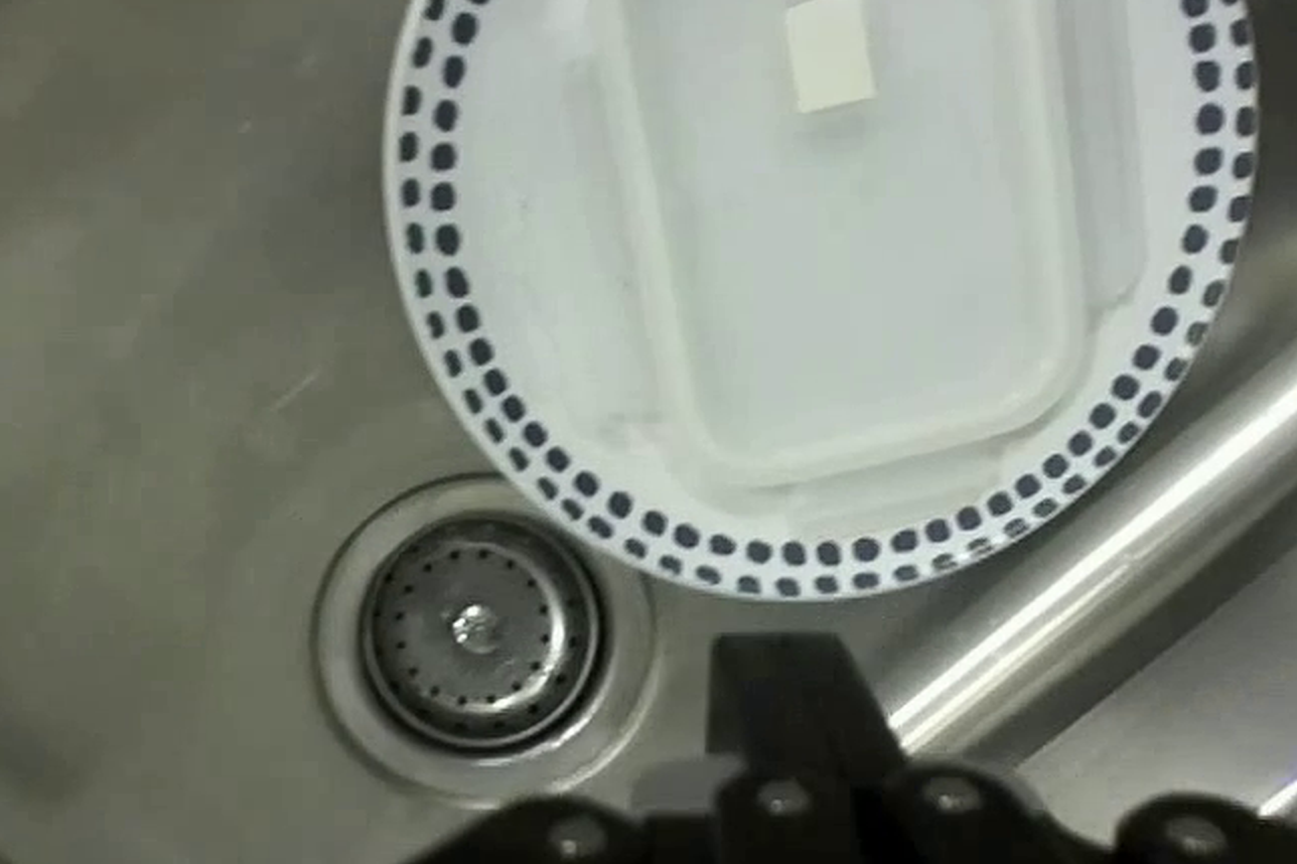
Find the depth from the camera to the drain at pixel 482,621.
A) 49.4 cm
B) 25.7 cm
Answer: A
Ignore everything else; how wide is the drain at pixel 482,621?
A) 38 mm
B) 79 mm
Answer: B
